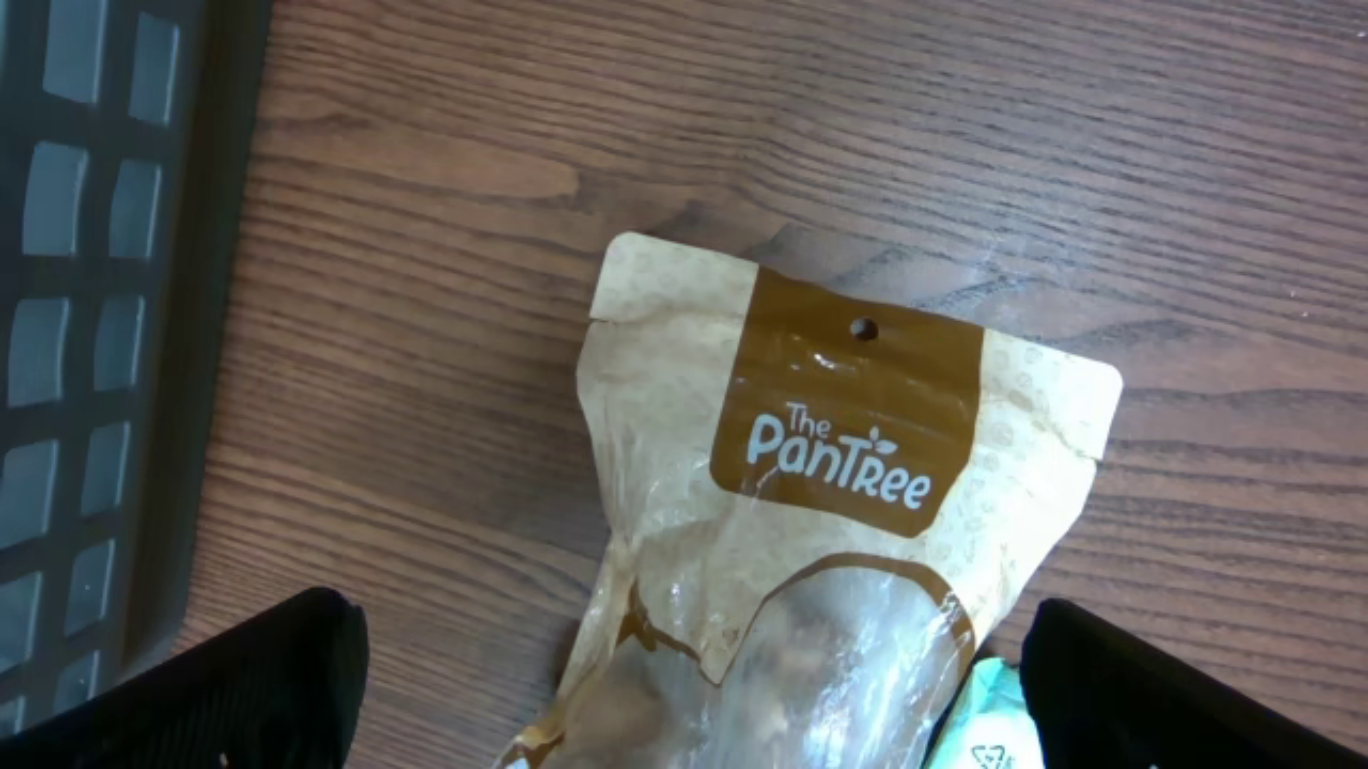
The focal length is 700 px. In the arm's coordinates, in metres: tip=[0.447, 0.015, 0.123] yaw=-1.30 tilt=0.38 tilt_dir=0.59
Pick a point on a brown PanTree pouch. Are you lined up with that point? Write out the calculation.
Brown PanTree pouch: at (847, 445)
Where the gripper would land: (724, 486)
Error right in the image ≈ 0.032 m
Error up in the image ≈ 0.010 m
Image right, in the arm's axes = (cos(yaw), sin(yaw)) = (cos(-1.30), sin(-1.30)) = (0.267, -0.964)
Image up, in the arm's axes = (-sin(yaw), cos(yaw)) = (0.964, 0.267)
Move = error right × image right + error up × image up = 0.032 × (0.267, -0.964) + 0.010 × (0.964, 0.267) = (0.018, -0.028) m
Target = tip + move = (0.447, 0.015) + (0.018, -0.028) = (0.465, -0.013) m
Distance to move = √(0.018² + (-0.028)²) = 0.033 m
Lined up (within 0.02 m)? 0.033 ≥ 0.02, so no
